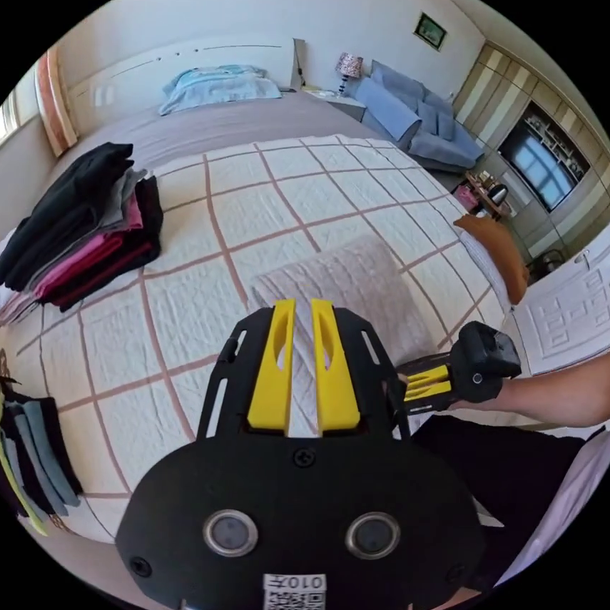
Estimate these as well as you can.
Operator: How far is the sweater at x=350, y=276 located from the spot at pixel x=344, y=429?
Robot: 30.7 cm.
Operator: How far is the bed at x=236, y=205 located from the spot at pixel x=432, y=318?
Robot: 47.9 cm.
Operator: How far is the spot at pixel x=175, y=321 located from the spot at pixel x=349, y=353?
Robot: 29.2 cm.
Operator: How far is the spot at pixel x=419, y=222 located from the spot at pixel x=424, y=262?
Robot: 14.6 cm.
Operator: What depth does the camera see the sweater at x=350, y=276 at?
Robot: 34.6 cm.
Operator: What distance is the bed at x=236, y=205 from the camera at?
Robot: 38.6 cm.
